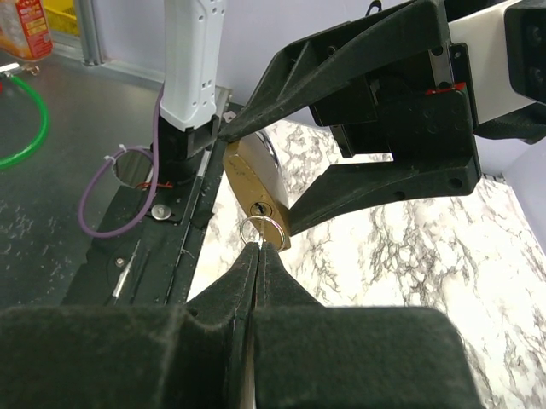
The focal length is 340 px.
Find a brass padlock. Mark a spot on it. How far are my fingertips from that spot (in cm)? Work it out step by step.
Where the fingertips would meet: pixel (261, 250), depth ≈ 14.9 cm
Brass padlock: pixel (251, 162), depth ≈ 17.5 cm
Ahead = object depth - fingertip depth = 17.5 - 14.9 = 2.6 cm
Right of the fingertips ≈ -0.6 cm
Down from the fingertips ≈ -4.3 cm
Total distance = sqrt(ahead^2 + right^2 + down^2) = sqrt(2.6^2 + (-0.6)^2 + (-4.3)^2) = 5.1 cm
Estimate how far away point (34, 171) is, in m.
0.523
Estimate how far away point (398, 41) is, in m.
0.156
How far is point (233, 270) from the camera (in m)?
0.108
